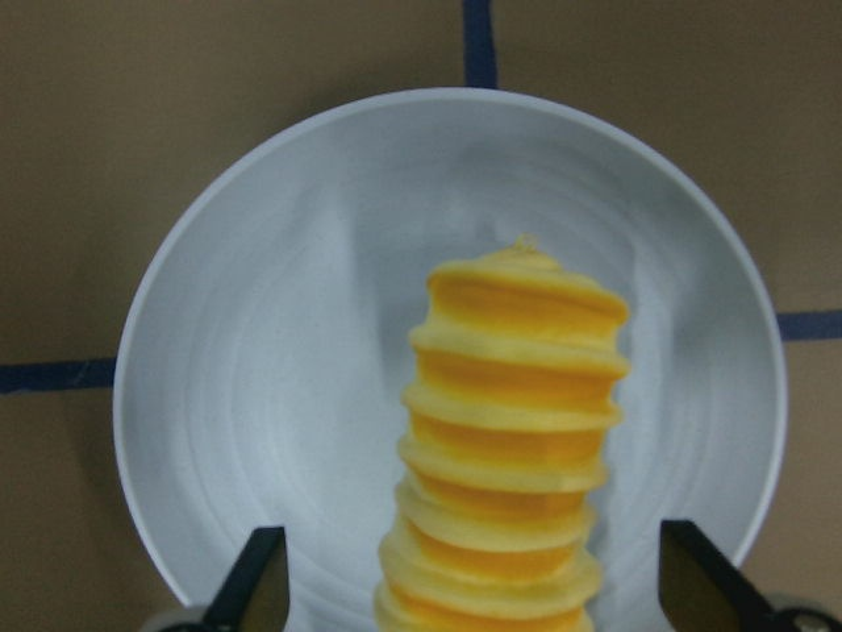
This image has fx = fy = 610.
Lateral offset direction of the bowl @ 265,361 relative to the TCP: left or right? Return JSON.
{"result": "left"}
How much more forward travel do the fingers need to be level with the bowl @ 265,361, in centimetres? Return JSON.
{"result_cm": 5.7}
